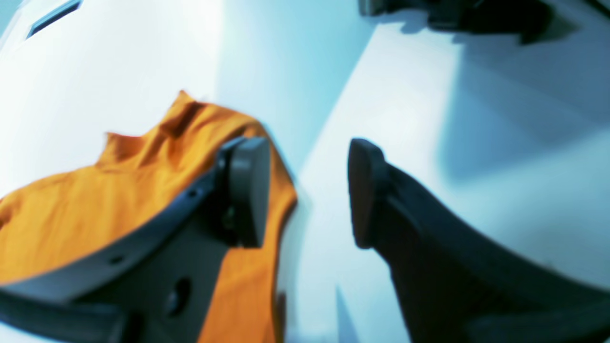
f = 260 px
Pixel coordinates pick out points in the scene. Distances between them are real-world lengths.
What's the as-the-crow-flies distance from the spot at x=108, y=241 to the spot at x=286, y=217?
Roughly 0.19 m in a straight line.
Please tell me whether the spot at x=431, y=217 or the spot at x=325, y=176 is farther from the camera.
That would be the spot at x=325, y=176.
What's the depth to the spot at x=108, y=241?
It's 0.26 m away.
How far is the spot at x=431, y=217 to the spot at x=494, y=174?
Around 0.17 m.
Need the farther of the spot at x=143, y=103 and the spot at x=494, y=174 from the camera.
The spot at x=143, y=103.
